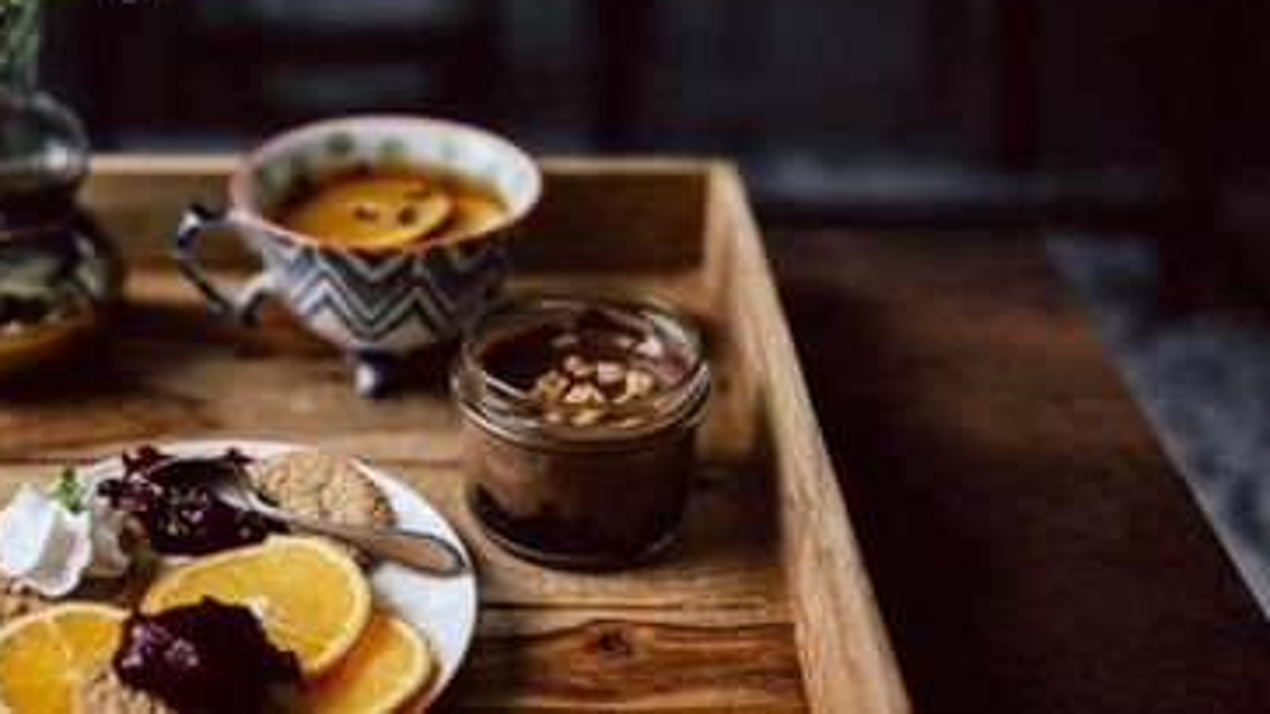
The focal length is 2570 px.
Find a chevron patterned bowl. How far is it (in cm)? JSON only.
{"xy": [358, 274], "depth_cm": 81.9}
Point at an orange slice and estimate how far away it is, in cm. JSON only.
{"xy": [281, 593], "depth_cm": 71.3}
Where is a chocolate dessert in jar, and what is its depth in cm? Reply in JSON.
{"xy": [579, 425], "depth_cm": 73.3}
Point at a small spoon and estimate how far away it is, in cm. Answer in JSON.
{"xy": [355, 533], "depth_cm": 74.1}
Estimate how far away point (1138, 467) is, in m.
0.842
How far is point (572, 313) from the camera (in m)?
0.805
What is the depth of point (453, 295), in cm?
83.0
